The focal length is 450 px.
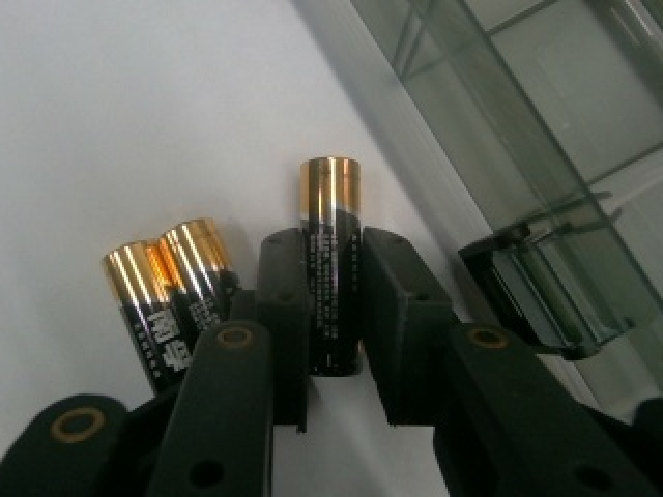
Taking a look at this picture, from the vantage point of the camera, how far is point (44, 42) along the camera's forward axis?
11.6 cm

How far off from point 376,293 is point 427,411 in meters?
0.022

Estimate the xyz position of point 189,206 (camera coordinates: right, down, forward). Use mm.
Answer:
(-37, -11, 113)

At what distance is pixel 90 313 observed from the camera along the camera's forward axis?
4.29 inches

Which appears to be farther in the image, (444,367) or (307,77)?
(307,77)

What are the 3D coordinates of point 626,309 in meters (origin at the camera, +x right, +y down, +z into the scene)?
(0.046, 0.010, 0.075)

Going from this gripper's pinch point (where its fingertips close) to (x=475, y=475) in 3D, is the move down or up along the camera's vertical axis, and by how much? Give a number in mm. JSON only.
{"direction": "down", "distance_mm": 25}

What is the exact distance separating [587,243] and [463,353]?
28 mm

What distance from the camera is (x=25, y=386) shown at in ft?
0.348

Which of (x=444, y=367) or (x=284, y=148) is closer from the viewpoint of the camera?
(x=444, y=367)

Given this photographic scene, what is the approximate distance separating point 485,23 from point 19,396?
151 mm

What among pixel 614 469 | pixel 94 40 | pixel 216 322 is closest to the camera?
pixel 614 469

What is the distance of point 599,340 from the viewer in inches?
3.19

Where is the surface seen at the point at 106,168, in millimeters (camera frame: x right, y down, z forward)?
(-59, -21, 113)

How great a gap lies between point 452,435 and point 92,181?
0.336ft

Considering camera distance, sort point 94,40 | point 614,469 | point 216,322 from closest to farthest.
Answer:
point 614,469 < point 216,322 < point 94,40

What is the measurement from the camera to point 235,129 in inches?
4.56

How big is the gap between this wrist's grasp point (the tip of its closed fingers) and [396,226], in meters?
0.022

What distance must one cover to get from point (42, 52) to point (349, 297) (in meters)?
0.107

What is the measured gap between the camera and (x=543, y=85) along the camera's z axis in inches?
4.67

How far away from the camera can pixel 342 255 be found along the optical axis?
0.289 feet

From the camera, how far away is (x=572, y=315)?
8.3 centimetres

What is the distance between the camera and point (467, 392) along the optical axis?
2.49 inches

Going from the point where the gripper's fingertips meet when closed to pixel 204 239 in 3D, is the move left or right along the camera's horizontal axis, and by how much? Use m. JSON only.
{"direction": "left", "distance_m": 0.027}

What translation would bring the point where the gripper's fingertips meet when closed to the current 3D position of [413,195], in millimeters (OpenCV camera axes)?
(22, -20, 3)

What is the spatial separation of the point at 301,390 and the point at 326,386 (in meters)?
0.039
